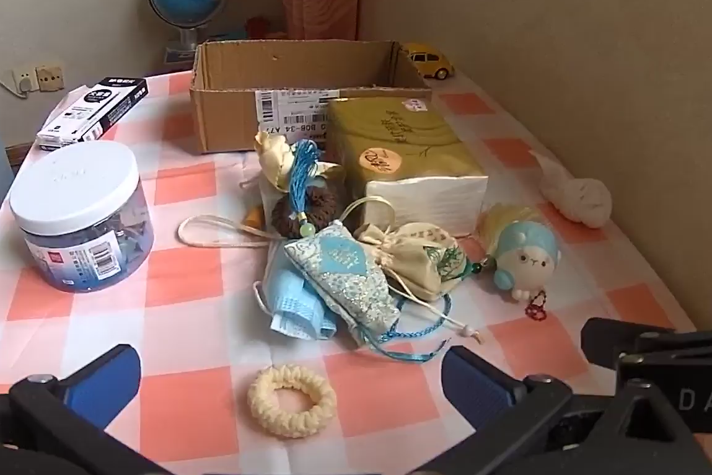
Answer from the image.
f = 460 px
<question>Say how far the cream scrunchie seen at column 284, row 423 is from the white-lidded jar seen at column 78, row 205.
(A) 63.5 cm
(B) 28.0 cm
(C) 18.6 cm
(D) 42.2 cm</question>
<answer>(C)</answer>
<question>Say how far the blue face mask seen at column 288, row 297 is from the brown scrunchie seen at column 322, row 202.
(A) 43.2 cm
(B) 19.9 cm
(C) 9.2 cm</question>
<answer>(C)</answer>
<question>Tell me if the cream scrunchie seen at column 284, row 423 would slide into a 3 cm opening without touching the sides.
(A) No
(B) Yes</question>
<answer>(A)</answer>
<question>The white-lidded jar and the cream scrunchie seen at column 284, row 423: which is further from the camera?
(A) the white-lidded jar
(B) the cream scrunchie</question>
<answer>(A)</answer>
